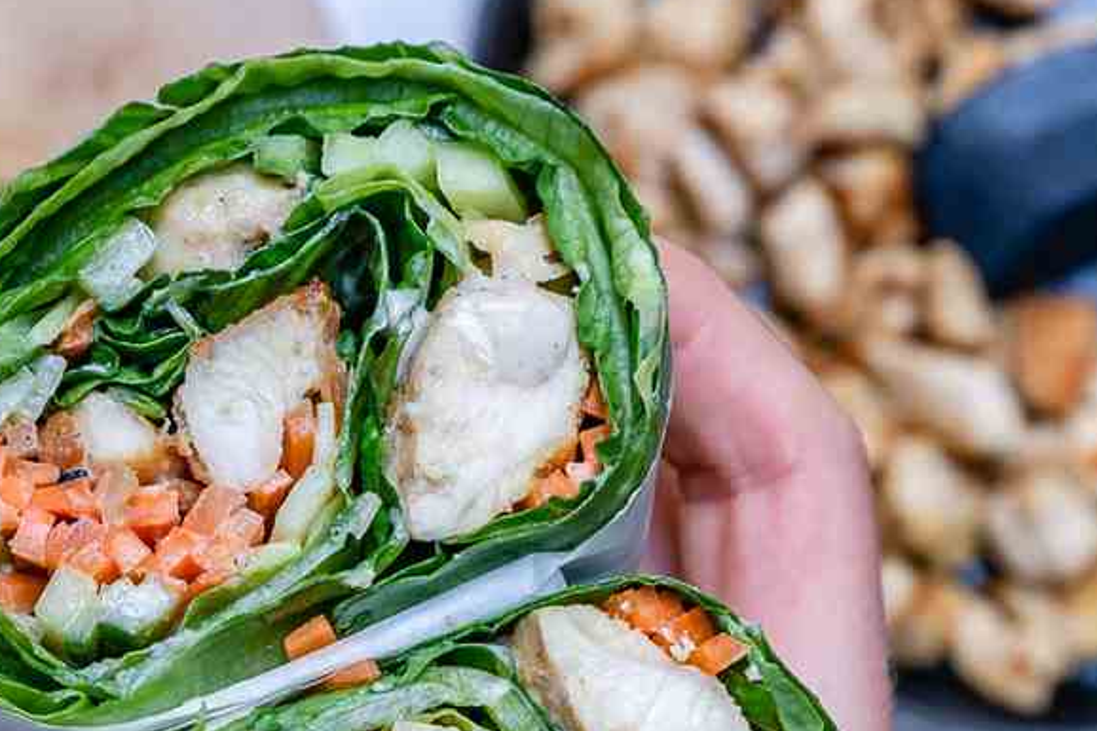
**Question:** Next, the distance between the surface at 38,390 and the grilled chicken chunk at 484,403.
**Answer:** About 0.045 m.

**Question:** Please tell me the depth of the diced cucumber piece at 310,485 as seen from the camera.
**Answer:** About 0.293 m.

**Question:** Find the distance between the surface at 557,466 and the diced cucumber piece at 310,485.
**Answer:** About 0.025 m.

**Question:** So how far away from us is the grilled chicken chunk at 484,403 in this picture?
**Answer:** About 0.292 m.

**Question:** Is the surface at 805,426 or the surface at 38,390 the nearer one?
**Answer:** The surface at 38,390.

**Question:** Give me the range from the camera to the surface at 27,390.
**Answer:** About 0.296 m.

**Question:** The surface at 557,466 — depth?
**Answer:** About 0.296 m.

